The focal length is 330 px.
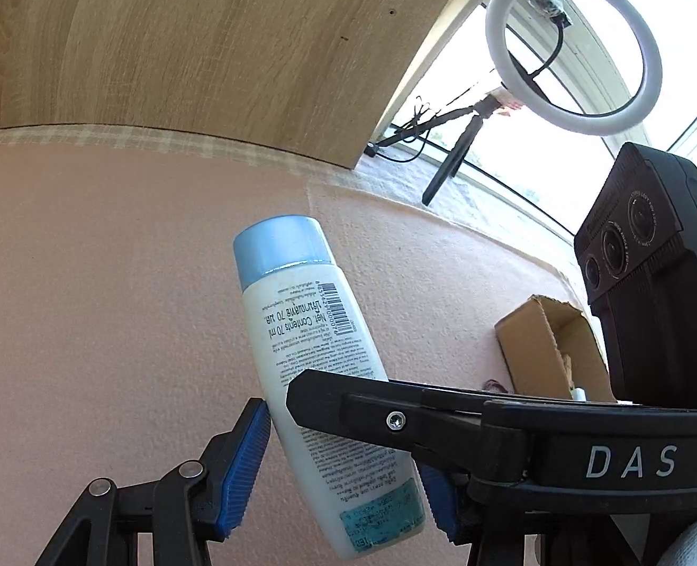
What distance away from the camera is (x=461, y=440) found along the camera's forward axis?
5.9 centimetres

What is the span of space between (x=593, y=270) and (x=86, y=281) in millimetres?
288

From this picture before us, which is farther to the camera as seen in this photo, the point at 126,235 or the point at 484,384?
the point at 484,384

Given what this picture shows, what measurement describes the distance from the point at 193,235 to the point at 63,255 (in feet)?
0.337

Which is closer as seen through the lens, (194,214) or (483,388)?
(194,214)

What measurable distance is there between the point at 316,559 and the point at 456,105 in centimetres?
55.7

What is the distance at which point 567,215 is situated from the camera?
2.785ft

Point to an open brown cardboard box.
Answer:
(549,346)

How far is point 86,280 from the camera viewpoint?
0.161 metres

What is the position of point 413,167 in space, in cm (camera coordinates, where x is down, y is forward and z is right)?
(-19.2, 50.9, 10.6)

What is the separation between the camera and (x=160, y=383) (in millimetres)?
153

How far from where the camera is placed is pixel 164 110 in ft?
0.878

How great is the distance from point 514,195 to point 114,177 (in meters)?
0.801

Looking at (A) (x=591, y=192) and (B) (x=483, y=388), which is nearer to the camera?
(B) (x=483, y=388)

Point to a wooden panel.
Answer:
(179,45)

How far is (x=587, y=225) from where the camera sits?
0.126m

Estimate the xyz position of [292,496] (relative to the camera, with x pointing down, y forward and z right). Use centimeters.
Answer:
(11.7, 15.0, -3.1)

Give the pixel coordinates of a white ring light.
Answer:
(573, 45)

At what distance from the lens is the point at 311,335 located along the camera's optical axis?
0.372 feet

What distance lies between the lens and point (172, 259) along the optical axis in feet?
0.667
